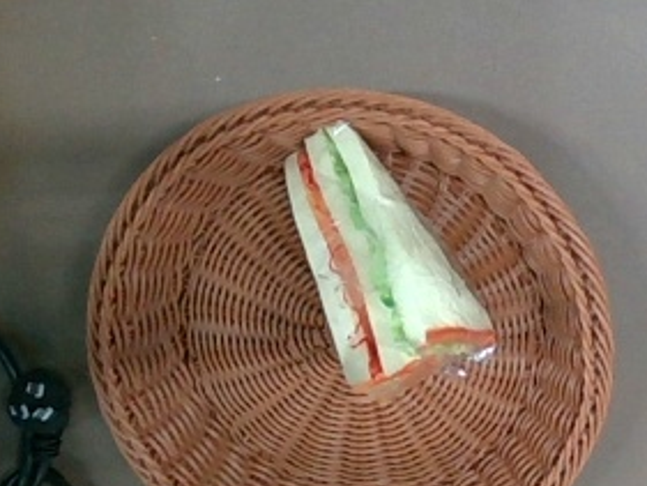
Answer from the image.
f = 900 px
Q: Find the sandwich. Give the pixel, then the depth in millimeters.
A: 381,263, 432 mm
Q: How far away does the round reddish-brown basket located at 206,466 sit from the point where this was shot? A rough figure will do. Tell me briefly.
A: Maybe 557 mm.
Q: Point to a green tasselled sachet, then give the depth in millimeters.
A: I don't see the green tasselled sachet anywhere in the frame.
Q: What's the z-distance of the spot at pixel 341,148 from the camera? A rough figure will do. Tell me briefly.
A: 472 mm.
